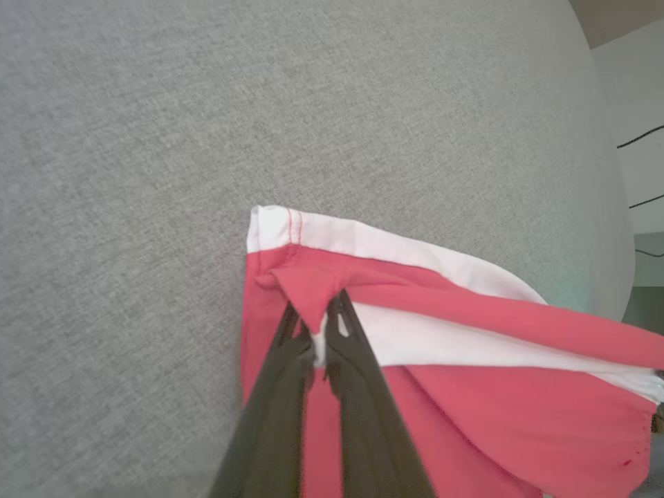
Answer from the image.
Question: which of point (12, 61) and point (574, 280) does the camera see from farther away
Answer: Point (574, 280).

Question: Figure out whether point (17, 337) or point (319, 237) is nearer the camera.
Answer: Point (17, 337).

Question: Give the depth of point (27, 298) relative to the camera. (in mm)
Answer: Approximately 92 millimeters.

